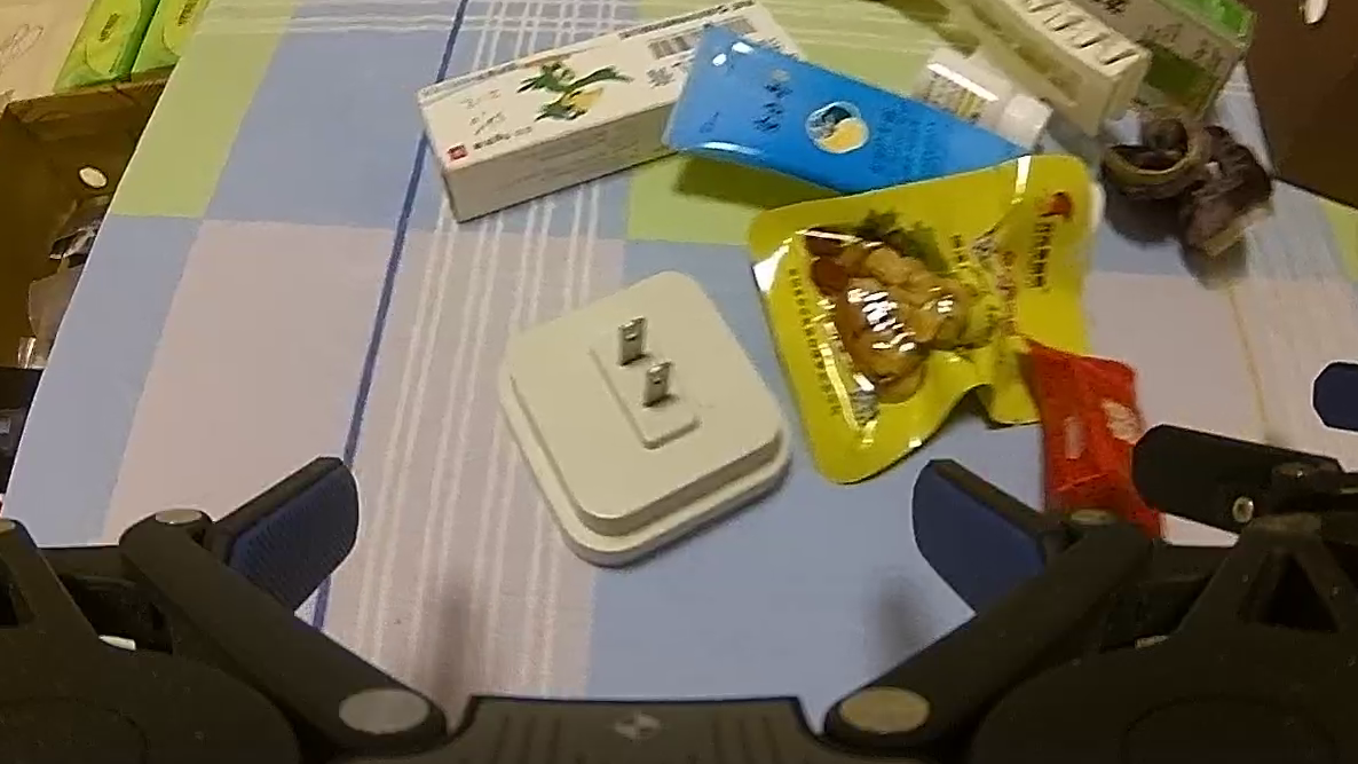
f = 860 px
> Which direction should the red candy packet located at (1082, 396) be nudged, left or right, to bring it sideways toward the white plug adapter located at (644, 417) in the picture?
left
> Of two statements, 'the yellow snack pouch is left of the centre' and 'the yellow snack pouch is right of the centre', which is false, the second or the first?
the first
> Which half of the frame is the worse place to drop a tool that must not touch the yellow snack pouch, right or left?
right
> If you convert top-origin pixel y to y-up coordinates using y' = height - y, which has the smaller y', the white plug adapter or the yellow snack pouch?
the white plug adapter
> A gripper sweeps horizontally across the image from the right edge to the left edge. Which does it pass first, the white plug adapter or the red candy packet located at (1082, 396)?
the red candy packet
